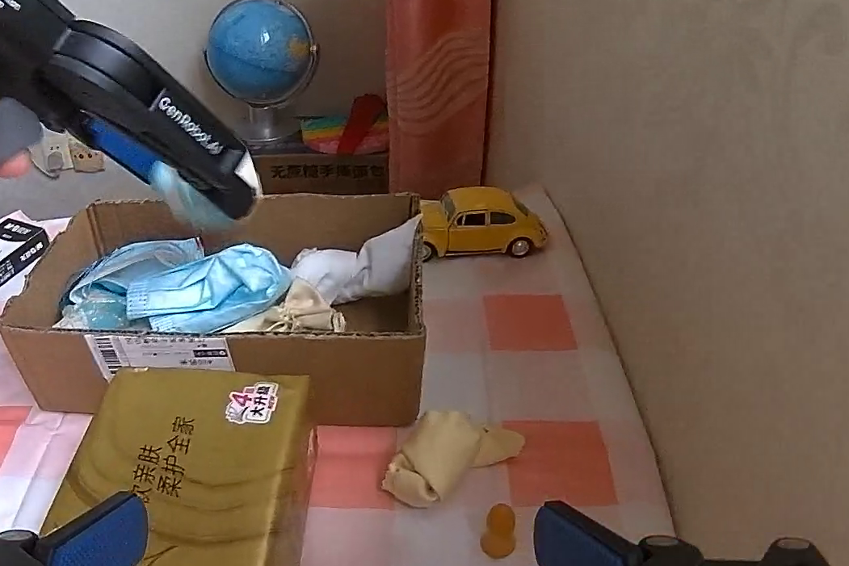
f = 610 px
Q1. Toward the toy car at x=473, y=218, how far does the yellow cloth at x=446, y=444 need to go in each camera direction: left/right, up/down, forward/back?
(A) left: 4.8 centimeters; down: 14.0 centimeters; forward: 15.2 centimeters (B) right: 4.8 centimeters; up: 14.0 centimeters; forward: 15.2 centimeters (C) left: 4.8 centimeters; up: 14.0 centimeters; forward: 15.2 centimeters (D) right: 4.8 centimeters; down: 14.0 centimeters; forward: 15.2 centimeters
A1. (B) right: 4.8 centimeters; up: 14.0 centimeters; forward: 15.2 centimeters

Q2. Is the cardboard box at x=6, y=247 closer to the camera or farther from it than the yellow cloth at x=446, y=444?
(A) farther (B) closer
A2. (A) farther

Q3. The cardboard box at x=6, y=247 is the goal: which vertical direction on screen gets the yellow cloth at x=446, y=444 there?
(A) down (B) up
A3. (B) up

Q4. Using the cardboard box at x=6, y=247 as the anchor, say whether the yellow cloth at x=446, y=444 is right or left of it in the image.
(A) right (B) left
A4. (A) right

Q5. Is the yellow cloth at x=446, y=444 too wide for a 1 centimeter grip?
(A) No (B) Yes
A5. (B) Yes

